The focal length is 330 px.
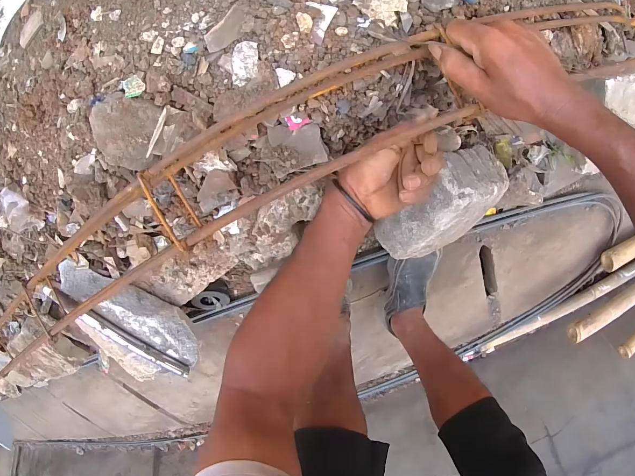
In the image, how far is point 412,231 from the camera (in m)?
0.436

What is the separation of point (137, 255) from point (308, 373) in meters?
0.347

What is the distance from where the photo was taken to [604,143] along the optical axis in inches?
6.44

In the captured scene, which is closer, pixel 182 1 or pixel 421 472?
pixel 182 1

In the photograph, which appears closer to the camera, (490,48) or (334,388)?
(490,48)

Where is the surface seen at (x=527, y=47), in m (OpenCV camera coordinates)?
(0.153, -0.151, 0.184)

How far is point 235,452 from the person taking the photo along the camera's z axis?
0.689ft

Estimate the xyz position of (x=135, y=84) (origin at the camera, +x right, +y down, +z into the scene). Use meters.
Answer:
(-0.197, -0.159, 0.282)

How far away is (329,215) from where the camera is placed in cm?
33.8

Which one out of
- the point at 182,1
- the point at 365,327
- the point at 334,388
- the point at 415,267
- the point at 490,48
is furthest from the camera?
the point at 365,327

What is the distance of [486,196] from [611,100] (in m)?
0.233

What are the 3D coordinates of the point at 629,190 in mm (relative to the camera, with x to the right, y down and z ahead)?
(228, -39, 161)

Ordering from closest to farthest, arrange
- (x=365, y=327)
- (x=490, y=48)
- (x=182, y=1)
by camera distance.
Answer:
(x=490, y=48) < (x=182, y=1) < (x=365, y=327)

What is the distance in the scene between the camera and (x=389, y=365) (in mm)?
916

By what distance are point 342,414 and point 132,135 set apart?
478 mm

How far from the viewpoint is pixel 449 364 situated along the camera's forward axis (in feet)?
1.677

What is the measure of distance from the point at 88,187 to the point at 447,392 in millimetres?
628

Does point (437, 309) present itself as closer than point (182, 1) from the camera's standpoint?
No

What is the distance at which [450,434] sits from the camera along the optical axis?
454mm

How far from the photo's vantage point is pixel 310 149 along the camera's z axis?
14.71 inches

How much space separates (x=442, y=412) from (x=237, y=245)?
1.435ft

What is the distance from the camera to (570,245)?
0.691 meters

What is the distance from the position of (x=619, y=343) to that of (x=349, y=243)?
107.4 centimetres
